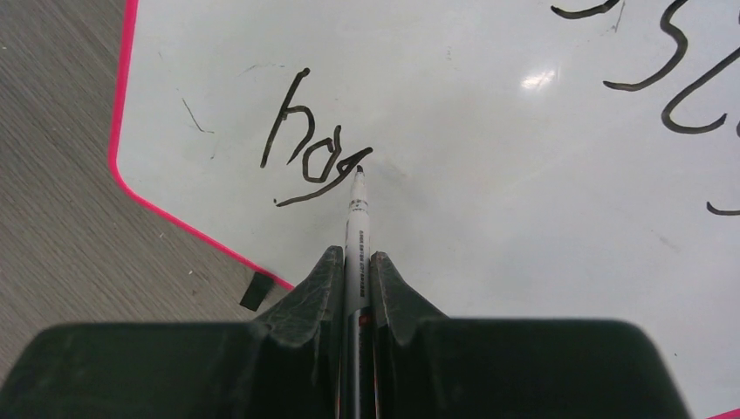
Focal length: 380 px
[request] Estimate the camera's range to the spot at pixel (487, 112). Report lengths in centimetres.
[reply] 17 centimetres.
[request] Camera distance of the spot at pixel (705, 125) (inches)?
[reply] 6 inches.
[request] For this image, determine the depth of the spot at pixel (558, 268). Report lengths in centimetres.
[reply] 21 centimetres.
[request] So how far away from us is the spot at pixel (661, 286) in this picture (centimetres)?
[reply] 20 centimetres.
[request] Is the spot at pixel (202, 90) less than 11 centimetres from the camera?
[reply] No.
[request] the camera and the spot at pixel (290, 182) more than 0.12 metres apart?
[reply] Yes.
